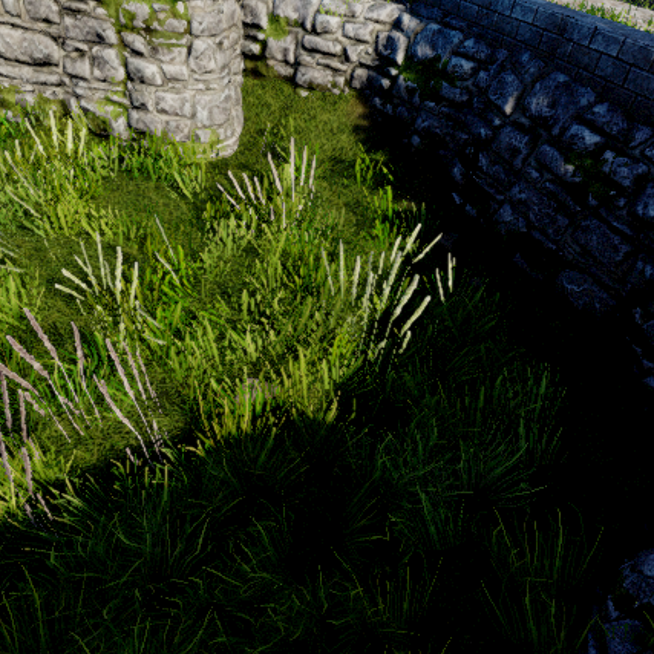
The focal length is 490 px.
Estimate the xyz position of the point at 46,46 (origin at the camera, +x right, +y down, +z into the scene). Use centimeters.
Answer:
(-393, -394, 647)

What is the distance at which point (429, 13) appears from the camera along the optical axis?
19.6 ft

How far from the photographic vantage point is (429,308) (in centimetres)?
496

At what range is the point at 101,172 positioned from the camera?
5961 mm

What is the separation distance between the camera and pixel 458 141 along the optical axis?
5.75 meters

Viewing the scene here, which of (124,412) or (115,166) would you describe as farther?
(115,166)

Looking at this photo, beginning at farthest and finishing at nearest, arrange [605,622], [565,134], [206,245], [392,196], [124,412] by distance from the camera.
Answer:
[392,196] → [206,245] → [565,134] → [124,412] → [605,622]

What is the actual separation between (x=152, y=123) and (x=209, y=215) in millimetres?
2066

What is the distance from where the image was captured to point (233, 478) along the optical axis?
351 centimetres

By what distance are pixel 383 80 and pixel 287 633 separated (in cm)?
613

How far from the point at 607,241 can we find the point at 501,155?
153 cm

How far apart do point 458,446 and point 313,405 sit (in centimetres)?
121

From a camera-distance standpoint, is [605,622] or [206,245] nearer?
[605,622]

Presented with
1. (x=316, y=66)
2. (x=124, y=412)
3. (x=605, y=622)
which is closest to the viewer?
(x=605, y=622)

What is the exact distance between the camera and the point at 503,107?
5000 mm

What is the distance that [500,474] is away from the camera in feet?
12.1

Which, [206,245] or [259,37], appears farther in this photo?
[259,37]

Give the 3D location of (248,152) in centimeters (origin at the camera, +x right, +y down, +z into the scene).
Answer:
(-118, -266, 713)

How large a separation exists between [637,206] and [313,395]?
3.15 metres

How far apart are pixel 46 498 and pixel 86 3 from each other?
6.07 metres

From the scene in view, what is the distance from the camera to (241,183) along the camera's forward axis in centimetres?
662

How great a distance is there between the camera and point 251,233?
5.80 m

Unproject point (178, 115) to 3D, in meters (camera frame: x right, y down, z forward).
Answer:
(-2.08, -2.97, 6.56)
